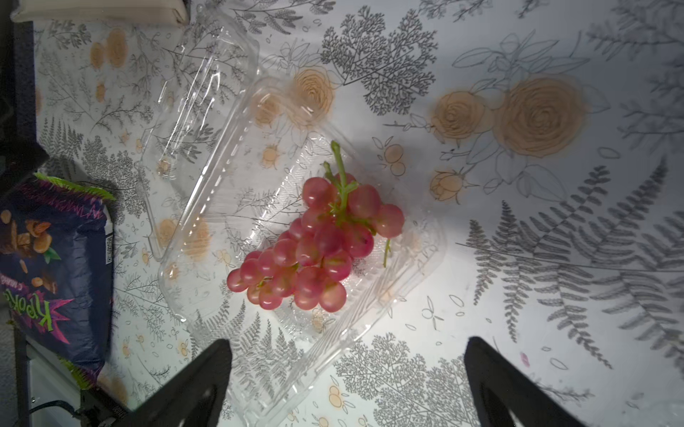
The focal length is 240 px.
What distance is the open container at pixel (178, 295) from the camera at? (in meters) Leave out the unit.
0.258
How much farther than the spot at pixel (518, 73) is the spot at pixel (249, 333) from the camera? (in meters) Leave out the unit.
0.090
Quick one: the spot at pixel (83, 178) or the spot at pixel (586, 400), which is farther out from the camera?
spot at pixel (83, 178)
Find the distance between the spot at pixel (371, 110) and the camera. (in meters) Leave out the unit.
0.166
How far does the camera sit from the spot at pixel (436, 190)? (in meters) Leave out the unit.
0.154
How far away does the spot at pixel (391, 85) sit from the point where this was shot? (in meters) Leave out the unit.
0.160
